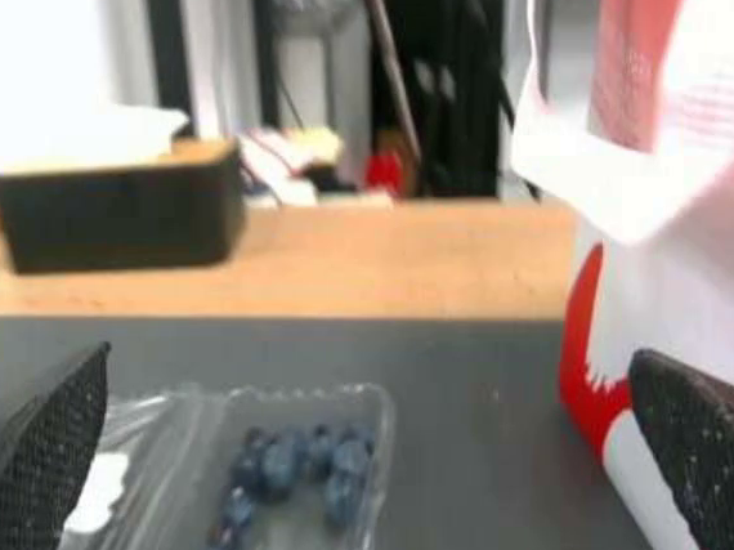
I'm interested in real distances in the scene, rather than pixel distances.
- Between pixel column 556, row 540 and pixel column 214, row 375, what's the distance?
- 0.252 meters
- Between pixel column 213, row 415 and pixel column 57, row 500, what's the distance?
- 0.327 meters
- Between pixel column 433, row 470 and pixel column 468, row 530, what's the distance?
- 0.043 meters
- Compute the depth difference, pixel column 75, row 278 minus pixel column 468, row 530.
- 0.298 meters
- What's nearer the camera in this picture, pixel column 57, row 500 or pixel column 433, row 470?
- Pixel column 57, row 500
